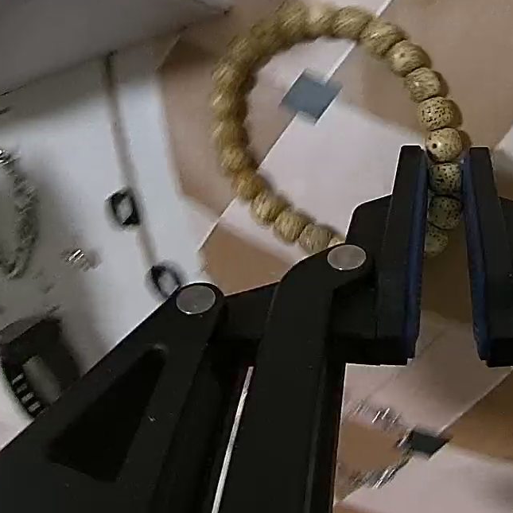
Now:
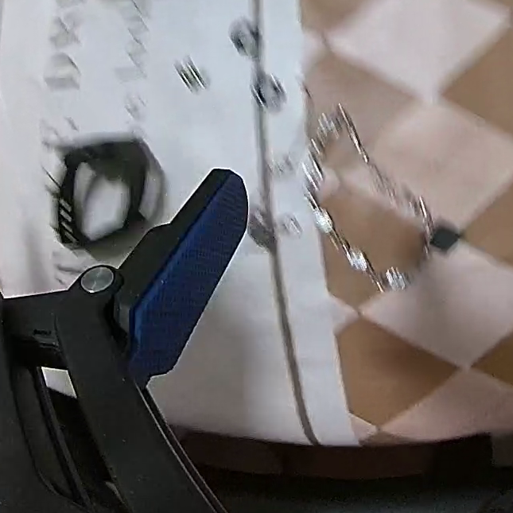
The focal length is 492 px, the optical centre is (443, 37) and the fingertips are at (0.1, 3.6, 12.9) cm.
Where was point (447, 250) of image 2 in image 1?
[432, 455]
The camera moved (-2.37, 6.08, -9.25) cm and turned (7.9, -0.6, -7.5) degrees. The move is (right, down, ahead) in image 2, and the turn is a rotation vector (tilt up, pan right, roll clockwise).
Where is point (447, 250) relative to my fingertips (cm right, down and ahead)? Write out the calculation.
Same point in image 1: (432, 455)
Lens distortion: too large to triangulate
Depth: about 19.1 cm
Right of the camera: about 0.2 cm
Down from the camera: about 8.9 cm
Offset = (right, down, depth) - fingertips = (0.2, 8.9, 19.1) - (0.1, 3.6, 12.9) = (0.1, 5.3, 6.2) cm
Would the fingertips close on that exact spot? no
